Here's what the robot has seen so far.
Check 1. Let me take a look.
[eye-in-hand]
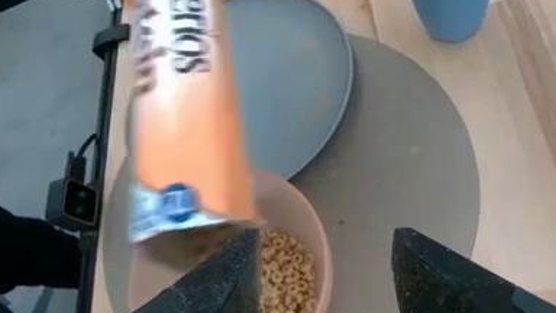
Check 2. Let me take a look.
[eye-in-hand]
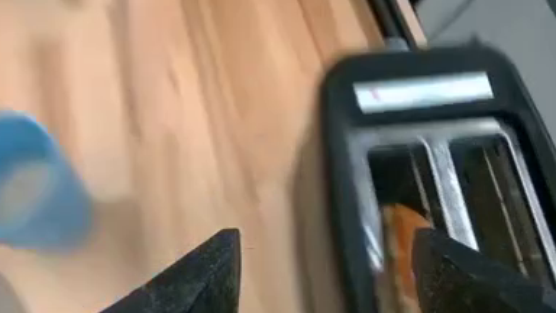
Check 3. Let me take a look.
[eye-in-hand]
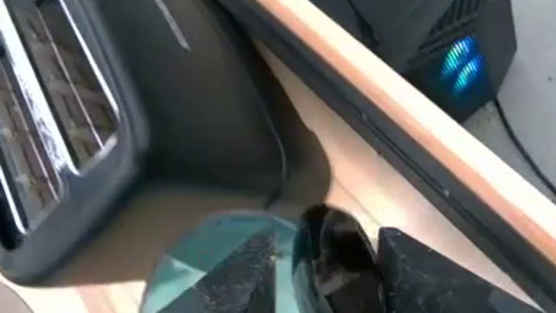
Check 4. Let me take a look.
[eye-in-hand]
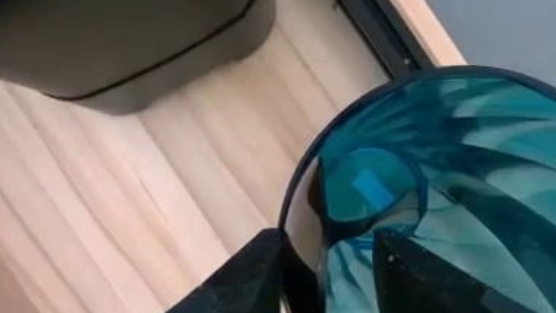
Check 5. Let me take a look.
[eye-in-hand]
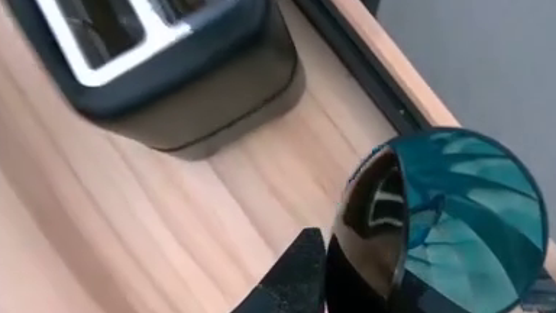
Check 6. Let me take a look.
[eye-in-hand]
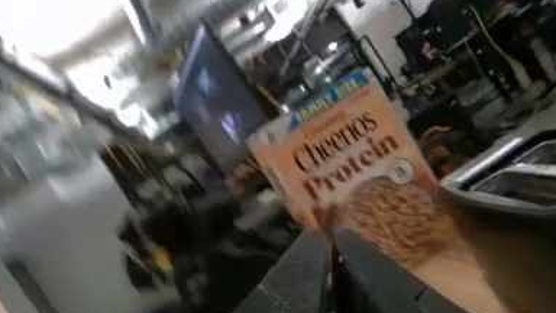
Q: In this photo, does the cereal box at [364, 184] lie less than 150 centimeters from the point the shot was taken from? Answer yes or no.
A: yes
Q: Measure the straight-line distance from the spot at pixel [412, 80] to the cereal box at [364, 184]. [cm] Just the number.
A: 476.6
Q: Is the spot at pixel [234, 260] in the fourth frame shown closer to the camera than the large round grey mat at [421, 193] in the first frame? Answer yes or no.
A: yes
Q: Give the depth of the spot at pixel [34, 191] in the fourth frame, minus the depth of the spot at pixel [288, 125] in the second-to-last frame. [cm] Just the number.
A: -9.2
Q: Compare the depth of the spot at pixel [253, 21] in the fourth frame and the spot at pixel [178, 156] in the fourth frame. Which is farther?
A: spot at pixel [178, 156] in the fourth frame
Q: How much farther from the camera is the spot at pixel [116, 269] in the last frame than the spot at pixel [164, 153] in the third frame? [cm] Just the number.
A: 520.0
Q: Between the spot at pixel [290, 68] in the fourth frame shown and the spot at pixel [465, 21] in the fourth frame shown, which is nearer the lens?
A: spot at pixel [290, 68] in the fourth frame shown
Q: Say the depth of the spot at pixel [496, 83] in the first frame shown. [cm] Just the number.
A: 41.3
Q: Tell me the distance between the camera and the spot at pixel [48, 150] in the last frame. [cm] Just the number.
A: 544.2
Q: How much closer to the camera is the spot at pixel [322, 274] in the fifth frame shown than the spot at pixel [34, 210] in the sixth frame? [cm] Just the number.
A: 528.7
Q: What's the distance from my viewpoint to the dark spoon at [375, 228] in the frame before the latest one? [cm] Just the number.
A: 8.1
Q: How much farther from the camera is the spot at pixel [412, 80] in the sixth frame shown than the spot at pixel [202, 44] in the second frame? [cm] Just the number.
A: 476.4
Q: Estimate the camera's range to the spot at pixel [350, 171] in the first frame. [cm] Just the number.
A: 42.9
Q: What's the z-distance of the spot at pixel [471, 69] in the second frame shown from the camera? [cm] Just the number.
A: 25.1
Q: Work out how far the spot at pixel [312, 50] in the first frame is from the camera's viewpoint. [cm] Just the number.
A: 50.1
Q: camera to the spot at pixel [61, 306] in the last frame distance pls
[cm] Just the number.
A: 534.2
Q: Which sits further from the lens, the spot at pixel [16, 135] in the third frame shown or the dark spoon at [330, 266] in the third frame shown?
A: spot at pixel [16, 135] in the third frame shown
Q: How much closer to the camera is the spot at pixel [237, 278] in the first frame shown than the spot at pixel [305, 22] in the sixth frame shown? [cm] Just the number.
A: 535.2
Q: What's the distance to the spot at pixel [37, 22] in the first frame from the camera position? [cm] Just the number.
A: 232.6
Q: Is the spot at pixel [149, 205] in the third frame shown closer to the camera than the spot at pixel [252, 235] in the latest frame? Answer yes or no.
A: yes
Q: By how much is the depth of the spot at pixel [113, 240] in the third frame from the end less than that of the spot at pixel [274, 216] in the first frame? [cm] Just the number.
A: 12.2
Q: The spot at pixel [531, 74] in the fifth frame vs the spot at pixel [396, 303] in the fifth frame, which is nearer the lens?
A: spot at pixel [396, 303] in the fifth frame
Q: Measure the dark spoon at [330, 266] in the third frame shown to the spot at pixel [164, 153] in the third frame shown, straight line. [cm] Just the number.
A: 11.0
